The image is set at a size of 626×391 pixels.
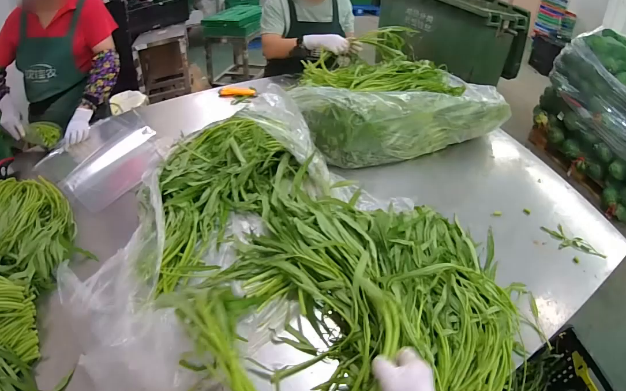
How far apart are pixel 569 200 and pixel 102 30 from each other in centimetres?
171.6

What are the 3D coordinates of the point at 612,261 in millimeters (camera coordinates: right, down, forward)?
(828, 159, 710)

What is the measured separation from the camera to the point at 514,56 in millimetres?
2617

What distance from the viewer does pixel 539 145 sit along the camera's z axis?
9.178ft

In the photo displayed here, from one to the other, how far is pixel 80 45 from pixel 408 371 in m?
1.43

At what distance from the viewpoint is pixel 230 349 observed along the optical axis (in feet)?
1.14

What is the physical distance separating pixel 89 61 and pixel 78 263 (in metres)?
0.80

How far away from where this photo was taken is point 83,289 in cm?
58.6

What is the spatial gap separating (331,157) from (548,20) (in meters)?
6.94

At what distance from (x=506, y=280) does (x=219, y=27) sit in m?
2.68

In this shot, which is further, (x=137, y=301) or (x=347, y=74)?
(x=347, y=74)

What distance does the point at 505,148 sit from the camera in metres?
1.07

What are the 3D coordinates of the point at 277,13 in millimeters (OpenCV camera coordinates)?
(-161, -769, 1349)

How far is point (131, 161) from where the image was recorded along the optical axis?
932 millimetres

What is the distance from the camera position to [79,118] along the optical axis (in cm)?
104.5

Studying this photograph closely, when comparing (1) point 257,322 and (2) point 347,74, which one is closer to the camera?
(1) point 257,322

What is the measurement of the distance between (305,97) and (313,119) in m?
0.08

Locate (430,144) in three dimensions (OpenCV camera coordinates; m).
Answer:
(0.332, -0.152, 0.968)

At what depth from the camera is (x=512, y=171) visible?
973mm

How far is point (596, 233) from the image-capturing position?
77.9 cm
